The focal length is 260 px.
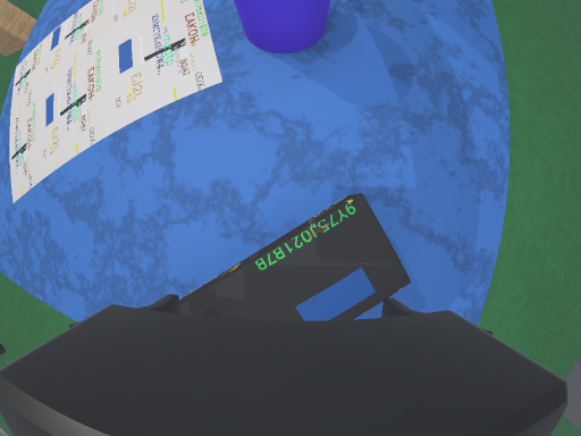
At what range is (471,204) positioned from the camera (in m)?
0.176

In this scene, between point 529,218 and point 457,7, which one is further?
point 529,218

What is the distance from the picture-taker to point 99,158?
18.4cm

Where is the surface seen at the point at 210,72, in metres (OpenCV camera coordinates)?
(-0.062, -0.113, 0.177)

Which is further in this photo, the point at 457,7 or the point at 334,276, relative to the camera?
the point at 457,7

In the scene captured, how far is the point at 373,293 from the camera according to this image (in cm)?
13.5

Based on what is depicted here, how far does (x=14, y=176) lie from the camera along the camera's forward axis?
190 mm

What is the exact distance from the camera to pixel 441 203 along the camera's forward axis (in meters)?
0.177

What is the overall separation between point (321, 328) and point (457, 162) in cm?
18.6

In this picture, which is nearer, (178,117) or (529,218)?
(178,117)

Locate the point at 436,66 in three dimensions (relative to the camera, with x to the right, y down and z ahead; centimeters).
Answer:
(12.1, -12.6, 17.1)

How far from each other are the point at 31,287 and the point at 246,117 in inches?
12.45

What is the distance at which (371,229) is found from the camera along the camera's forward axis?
0.437 feet

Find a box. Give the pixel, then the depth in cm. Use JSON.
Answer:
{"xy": [309, 271], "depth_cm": 13.5}

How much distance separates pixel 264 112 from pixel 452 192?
15.3 cm

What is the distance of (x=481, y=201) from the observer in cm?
17.5

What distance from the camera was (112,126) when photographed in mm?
182

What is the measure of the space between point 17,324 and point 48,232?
6.846 ft
